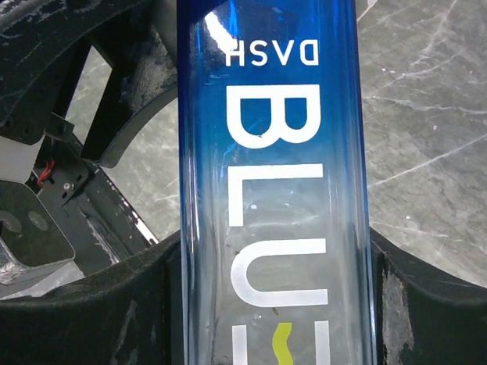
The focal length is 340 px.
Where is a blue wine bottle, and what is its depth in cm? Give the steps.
Pixel: (277, 297)
Opposite edges: (181, 189), (365, 186)
Span in the image = √((365 - 181)² + (189 - 186)²) = 184 px
Physical span ≈ 5.8 cm
Distance from the camera = focal length · physical span / span in the image = 340 · 5.8 / 184 = 10.7 cm
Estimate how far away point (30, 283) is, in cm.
12.9
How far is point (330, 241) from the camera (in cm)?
10.4
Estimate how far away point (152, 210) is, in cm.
46.6
